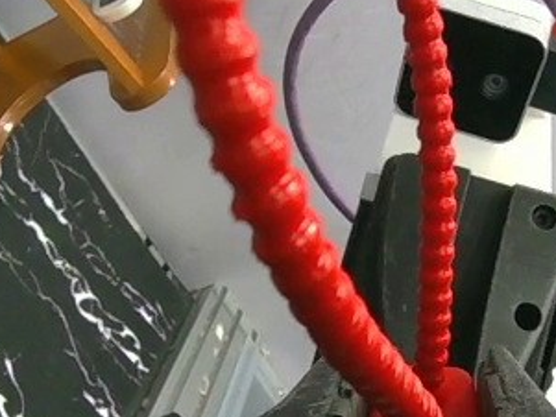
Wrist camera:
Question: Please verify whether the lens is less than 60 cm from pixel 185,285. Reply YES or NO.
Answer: NO

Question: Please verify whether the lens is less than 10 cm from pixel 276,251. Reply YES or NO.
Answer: YES

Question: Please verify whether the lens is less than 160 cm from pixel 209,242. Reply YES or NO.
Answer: YES

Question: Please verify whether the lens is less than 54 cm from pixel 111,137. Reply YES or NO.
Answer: NO

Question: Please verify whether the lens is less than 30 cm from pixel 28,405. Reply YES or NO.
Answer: NO

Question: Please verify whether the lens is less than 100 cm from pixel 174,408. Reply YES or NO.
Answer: YES

